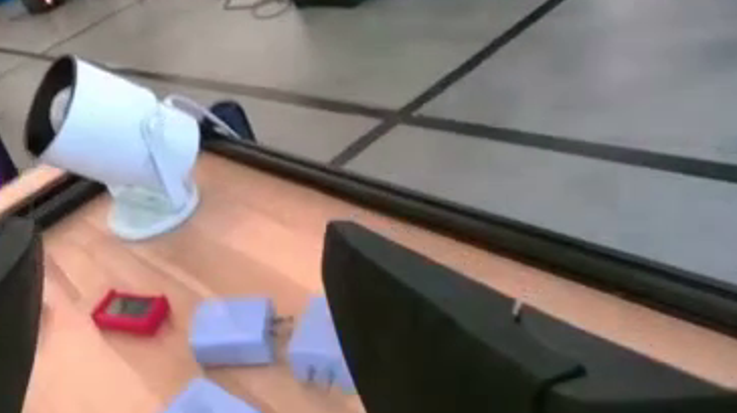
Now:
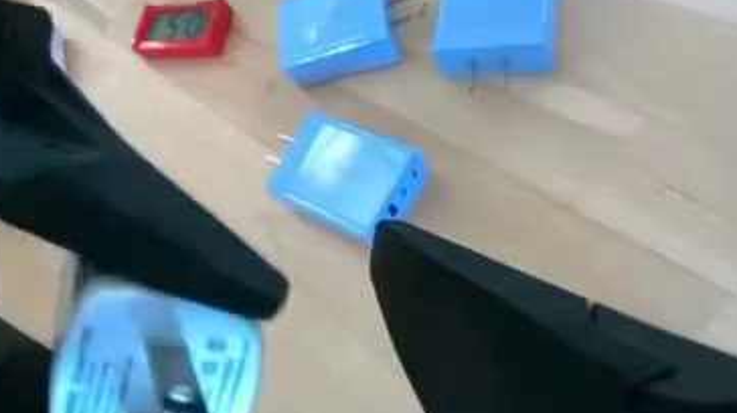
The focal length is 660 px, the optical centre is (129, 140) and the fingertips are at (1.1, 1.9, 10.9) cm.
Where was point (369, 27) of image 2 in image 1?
[250, 332]
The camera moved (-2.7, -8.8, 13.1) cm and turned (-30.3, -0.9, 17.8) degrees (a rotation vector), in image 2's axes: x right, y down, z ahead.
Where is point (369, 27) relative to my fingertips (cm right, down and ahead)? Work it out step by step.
Match in image 1: (250, 332)
Lens distortion: small
Without the rotation = (250, 332) rotated by (30.3, 0.9, -17.8) degrees = (259, -69)
Parallax in x = 259 - 369 = -110 px
Pixels from centre = 259 - 129 = 130 px
Depth = (focal length · move right - pixels from centre · move ahead) / parallax = (660 · (-2.7) - 130 · 13.1) / (-110) = (-1782 - 1703) / (-110) = -3485 / (-110) = 31.7 cm
Right of the camera = (x - centre x) · depth / focal length = (369 - 129) · 31.7 / 660 = 11.5 cm
Down from the camera = (y - centre y) · depth / focal length = (27 - 140) · 31.7 / 660 = -5.4 cm
Offset = (right, down, depth) - fingertips = (11.5, -5.4, 31.7) - (1.1, 1.9, 10.9) = (10.4, -7.3, 20.8) cm
Between the fingers? no
